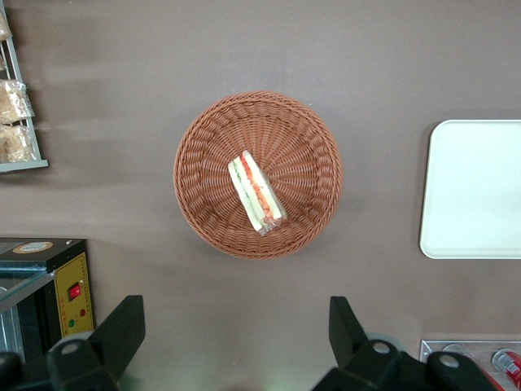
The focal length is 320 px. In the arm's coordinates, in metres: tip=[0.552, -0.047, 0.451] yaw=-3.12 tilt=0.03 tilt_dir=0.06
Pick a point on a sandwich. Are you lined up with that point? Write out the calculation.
Sandwich: at (263, 207)
Spot straight below the gripper: (261, 196)
Offset right in the image ≈ 0.004 m
Offset up in the image ≈ -0.016 m
Image right, in the arm's axes = (cos(yaw), sin(yaw)) = (cos(-3.12), sin(-3.12)) = (-1.000, -0.022)
Image up, in the arm's axes = (-sin(yaw), cos(yaw)) = (0.022, -1.000)
Move = offset right × image right + offset up × image up = 0.004 × (-1.000, -0.022) + (-0.016) × (0.022, -1.000) = (-0.004, 0.016) m
New position = tip + move = (0.552, -0.047) + (-0.004, 0.016) = (0.548, -0.031) m
Distance to move = √((-0.004)² + 0.016²) = 0.016 m
Lined up (within 0.02 m)? 0.016 < 0.02, so yes
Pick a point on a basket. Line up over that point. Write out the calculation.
Basket: at (290, 142)
Spot straight below the gripper: (261, 196)
Offset right in the image ≈ 0.051 m
Offset up in the image ≈ 0.084 m
Image right, in the arm's axes = (cos(yaw), sin(yaw)) = (cos(-3.12), sin(-3.12)) = (-1.000, -0.022)
Image up, in the arm's axes = (-sin(yaw), cos(yaw)) = (0.022, -1.000)
Move = offset right × image right + offset up × image up = 0.051 × (-1.000, -0.022) + 0.084 × (0.022, -1.000) = (-0.049, -0.085) m
New position = tip + move = (0.552, -0.047) + (-0.049, -0.085) = (0.503, -0.132) m
Distance to move = √((-0.049)² + (-0.085)²) = 0.098 m
Already lined up (within 0.02 m)? 0.098 ≥ 0.02, so no
